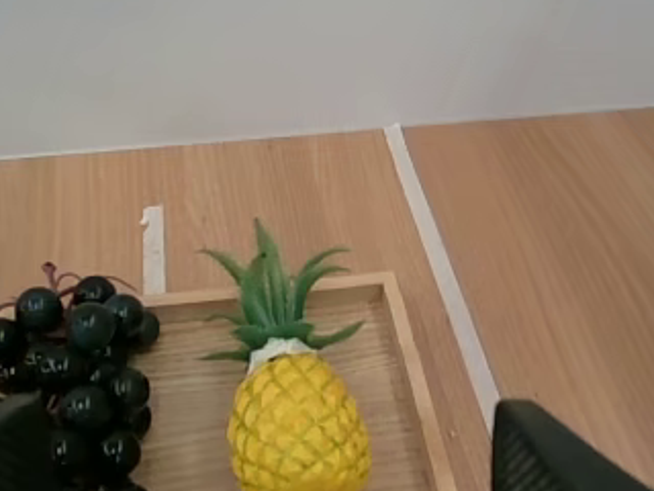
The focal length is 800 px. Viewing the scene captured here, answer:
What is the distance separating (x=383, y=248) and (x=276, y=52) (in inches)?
5.56

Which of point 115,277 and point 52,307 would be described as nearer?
point 52,307

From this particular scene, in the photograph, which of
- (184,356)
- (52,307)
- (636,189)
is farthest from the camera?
(636,189)

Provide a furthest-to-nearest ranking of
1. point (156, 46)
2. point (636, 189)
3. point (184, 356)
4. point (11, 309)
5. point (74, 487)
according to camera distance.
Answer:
point (636, 189) → point (156, 46) → point (11, 309) → point (184, 356) → point (74, 487)

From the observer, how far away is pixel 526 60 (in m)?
0.53

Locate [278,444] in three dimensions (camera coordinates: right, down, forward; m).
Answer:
(-0.018, 0.078, 0.313)

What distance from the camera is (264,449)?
1.032ft

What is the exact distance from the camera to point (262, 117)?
1.740ft

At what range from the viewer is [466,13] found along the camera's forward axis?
1.626 ft

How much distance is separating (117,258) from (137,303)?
8.9 cm

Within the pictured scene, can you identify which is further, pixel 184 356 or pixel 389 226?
pixel 389 226

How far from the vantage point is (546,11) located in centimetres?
50.3

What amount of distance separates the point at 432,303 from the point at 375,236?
6.0cm

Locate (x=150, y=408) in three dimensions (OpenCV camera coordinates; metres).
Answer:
(-0.084, 0.078, 0.386)

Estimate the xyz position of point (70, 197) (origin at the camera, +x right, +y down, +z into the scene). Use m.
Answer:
(-0.159, -0.030, 0.499)

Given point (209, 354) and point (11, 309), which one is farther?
point (11, 309)

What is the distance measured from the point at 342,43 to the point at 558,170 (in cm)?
16.7

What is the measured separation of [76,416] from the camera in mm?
327

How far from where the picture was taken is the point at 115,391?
346 mm

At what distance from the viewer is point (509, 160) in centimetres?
53.0

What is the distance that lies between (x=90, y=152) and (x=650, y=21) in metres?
0.39

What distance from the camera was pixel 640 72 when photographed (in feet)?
1.81

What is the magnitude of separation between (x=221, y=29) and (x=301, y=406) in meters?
0.26
